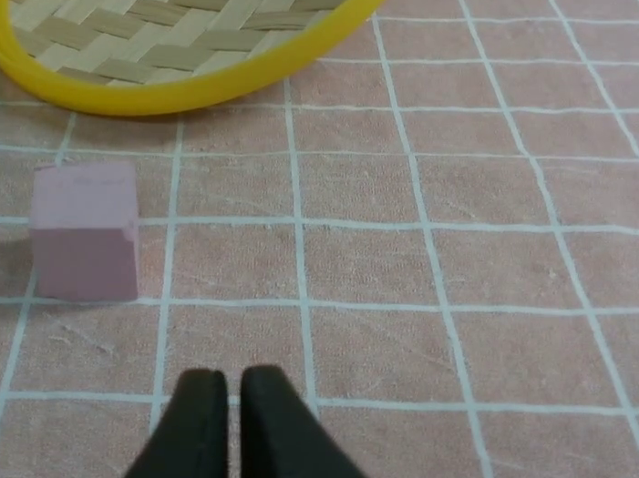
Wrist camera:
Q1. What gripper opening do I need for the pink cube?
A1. 34 mm

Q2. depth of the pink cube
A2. 268 mm

